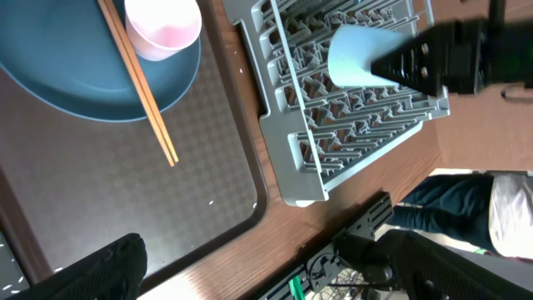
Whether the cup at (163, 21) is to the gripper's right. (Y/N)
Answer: N
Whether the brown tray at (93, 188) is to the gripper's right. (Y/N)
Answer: N
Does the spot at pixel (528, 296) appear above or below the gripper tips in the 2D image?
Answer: below
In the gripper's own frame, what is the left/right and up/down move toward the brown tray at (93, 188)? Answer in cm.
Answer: 20.4 cm to the left / 10.6 cm down
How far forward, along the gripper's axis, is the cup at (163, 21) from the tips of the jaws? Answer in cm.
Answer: 25.5 cm
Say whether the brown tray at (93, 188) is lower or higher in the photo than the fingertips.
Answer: higher
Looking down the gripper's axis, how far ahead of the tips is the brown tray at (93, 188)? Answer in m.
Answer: 0.190 m
